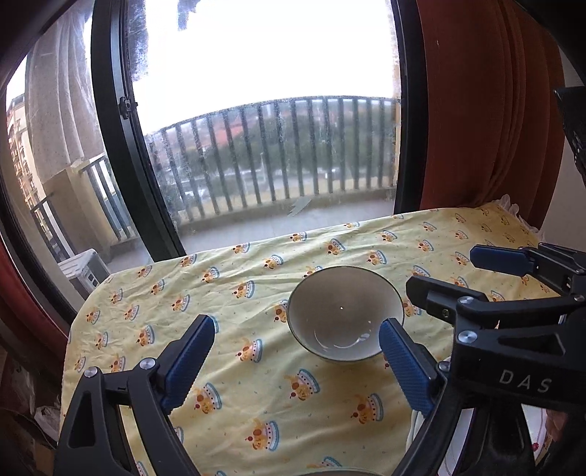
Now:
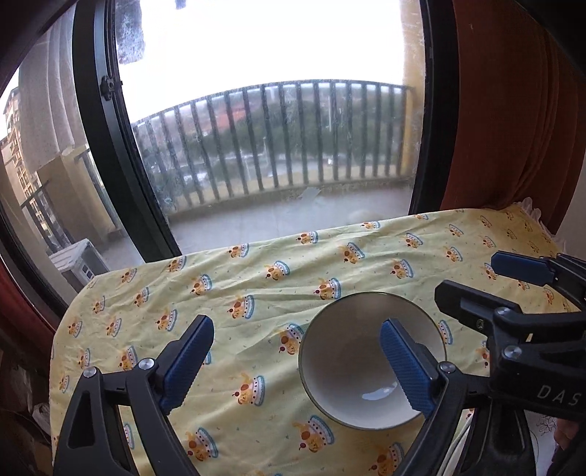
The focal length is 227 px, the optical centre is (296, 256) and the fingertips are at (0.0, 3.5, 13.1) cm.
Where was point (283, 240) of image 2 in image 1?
[278, 239]
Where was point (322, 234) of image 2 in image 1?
[310, 233]
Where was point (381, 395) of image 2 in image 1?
[357, 342]
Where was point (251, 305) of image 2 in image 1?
[252, 288]
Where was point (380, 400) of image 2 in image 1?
[355, 346]
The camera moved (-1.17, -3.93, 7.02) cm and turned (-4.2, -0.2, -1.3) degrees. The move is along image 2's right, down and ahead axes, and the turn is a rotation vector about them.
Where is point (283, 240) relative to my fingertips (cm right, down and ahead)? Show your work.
Same point in image 1: (278, 239)
Lens distortion: small
Without the rotation = (278, 239) rotated by (4.2, 0.2, 1.3) degrees = (279, 222)
Parallax in y = 222 - 240 = -18 px
Pixels from centre = 222 - 256 = -34 px
Depth = (focal length * move down - pixels from centre * move ahead) / parallax = (227 * (-3.93) - (-34) * 7.02) / (-18) = (-892.11 - (-238.68)) / (-18) = -653.43 / (-18) = 36.3 cm
Right of the camera = (x - centre x) * depth / focal length = (283 - 296) * 36.3 / 227 = -2.1 cm
Down from the camera = (y - centre y) * depth / focal length = (240 - 256) * 36.3 / 227 = -2.6 cm
Offset = (right, down, depth) - fingertips = (-2.1, -2.6, 36.3) - (0.0, 3.5, 13.1) = (-2.1, -6.1, 23.2) cm
Between the fingers? no
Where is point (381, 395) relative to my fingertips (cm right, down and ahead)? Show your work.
Same point in image 1: (357, 342)
Lens distortion: too large to triangulate
Depth ~ 16.0 cm
Right of the camera ~ 7.5 cm
Down from the camera ~ 12.1 cm
Offset = (right, down, depth) - fingertips = (7.5, 12.1, 16.0) - (0.0, 3.5, 13.1) = (7.5, 8.6, 2.9) cm
Between the fingers? no
